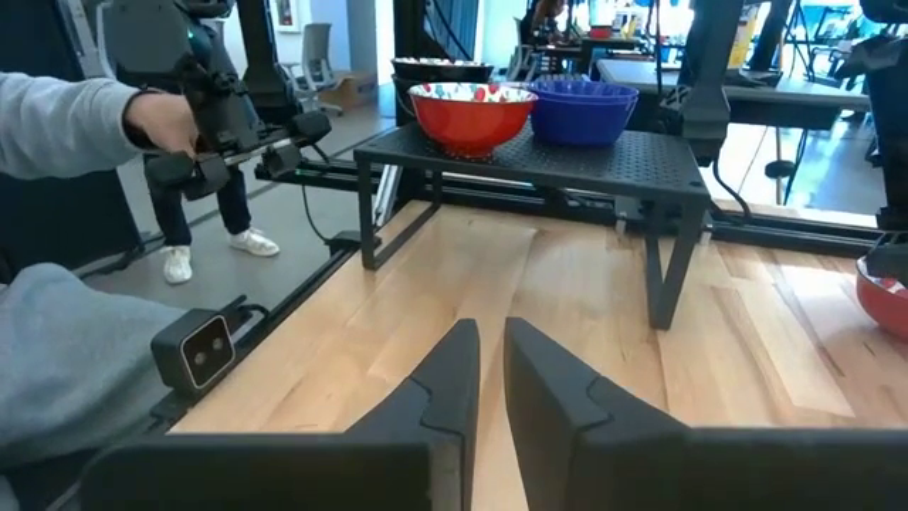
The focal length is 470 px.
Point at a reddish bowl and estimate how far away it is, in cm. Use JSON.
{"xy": [881, 291], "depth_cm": 40.4}
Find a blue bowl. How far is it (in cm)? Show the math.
Location: (572, 122)
Edge pixels: (583, 102), (584, 144)
Size in pixels = sqrt((584 - 583)^2 + (144 - 102)^2) = 42 px
Real size ≈ 4.3 cm
Depth = focal length * real size / size in pixels = 470 * 4.3 / 42 = 48.1 cm
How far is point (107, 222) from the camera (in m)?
2.180
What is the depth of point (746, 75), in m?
0.969
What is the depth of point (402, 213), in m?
0.660
